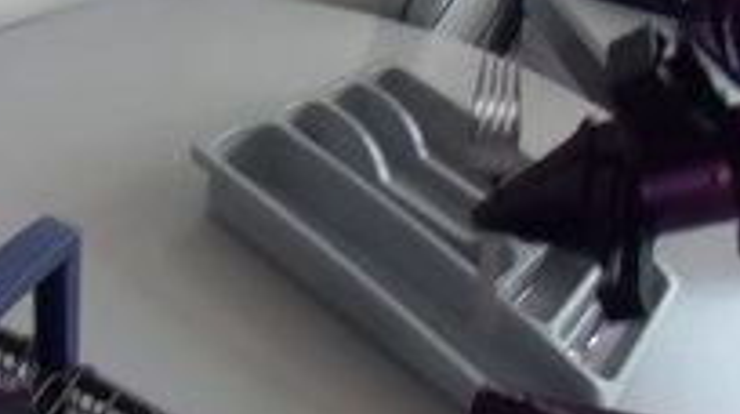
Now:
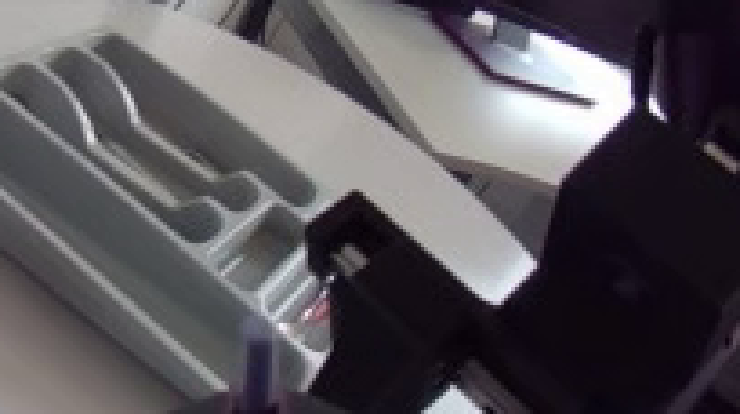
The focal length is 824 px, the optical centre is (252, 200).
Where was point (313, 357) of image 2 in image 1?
[604, 385]
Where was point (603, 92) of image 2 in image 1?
out of view
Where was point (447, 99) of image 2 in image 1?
hidden
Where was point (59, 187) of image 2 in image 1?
[360, 223]
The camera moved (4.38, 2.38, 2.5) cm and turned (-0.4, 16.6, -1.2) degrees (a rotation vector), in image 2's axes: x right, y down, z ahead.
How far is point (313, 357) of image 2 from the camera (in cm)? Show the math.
Same point in image 1: (604, 385)
Lens distortion: too large to triangulate
Depth by eye ≈ 56.9 cm
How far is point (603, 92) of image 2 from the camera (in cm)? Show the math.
Same point in image 1: out of view, so can't triangulate
Depth by eye ≈ 164.6 cm
